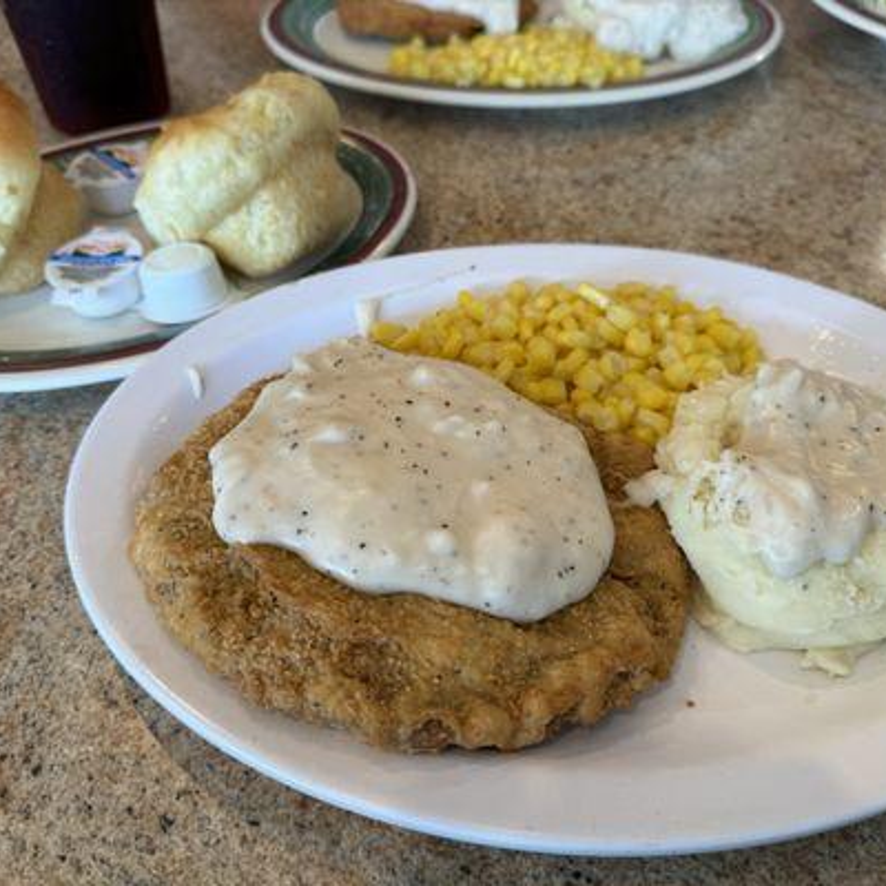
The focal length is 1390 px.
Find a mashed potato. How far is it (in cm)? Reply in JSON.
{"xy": [816, 517], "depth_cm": 39.7}
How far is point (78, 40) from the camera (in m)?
0.652
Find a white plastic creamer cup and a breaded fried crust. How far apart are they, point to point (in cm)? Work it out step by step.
White plastic creamer cup: at (96, 273), depth ≈ 54.2 cm
Breaded fried crust: at (410, 636), depth ≈ 38.7 cm
Offset in the image plane ≈ 17.4 cm
Depth offset = 54.2 − 38.7 = 15.5 cm
Distance = √(offset in the image plane² + depth offset²) = √(17.4² + 15.5²) = 23.3 cm
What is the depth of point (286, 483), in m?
0.409
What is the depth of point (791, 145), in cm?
68.4
